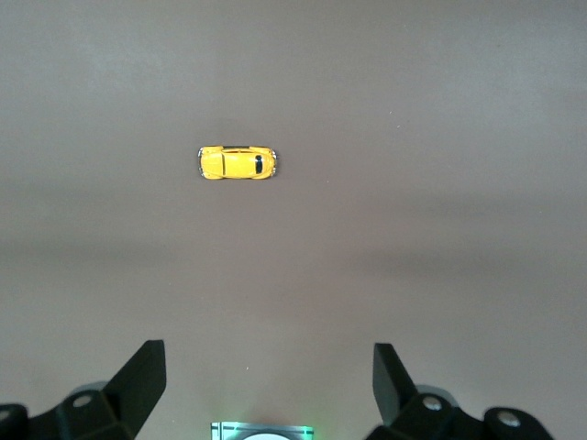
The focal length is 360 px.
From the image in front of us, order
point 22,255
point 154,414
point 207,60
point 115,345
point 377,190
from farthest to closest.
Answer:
point 154,414 → point 115,345 → point 22,255 → point 377,190 → point 207,60

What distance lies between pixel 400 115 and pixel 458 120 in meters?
0.08

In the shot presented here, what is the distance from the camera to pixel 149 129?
51.5cm

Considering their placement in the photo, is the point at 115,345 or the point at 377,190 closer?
the point at 377,190

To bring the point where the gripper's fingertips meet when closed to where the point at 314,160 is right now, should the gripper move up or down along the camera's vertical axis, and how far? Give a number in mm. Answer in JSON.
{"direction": "up", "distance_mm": 149}

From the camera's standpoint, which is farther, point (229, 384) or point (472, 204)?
point (229, 384)

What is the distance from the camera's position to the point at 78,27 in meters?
0.48

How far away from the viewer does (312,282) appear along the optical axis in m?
0.58

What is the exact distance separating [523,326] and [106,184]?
72.2 cm

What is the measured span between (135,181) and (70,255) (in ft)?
0.57

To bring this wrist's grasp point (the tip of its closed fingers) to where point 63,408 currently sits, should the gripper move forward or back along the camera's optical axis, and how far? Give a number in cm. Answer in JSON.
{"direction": "back", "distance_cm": 6.1}

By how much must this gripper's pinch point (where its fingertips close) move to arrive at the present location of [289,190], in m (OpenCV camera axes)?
(0.001, -0.107, 0.375)

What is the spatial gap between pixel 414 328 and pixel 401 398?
0.54 meters

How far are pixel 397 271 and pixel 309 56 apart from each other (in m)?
0.35

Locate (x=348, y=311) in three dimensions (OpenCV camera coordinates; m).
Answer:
(0.090, 0.152, 0.599)

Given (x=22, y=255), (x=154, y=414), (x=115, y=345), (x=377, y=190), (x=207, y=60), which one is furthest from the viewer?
(x=154, y=414)

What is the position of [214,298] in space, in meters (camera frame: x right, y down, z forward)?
(-0.137, 0.129, 0.596)

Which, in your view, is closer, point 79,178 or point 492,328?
point 79,178

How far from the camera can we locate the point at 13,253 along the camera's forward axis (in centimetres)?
57.6

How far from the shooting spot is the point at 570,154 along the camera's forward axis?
517mm

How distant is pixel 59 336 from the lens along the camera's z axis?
24.52 inches

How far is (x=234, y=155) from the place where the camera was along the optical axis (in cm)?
49.3

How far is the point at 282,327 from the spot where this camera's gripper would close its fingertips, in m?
0.46

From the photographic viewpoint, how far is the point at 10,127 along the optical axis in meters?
0.52

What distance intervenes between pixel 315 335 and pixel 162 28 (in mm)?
523

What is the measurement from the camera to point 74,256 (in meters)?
0.58

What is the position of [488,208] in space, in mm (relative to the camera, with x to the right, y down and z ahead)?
(296, -20, 543)
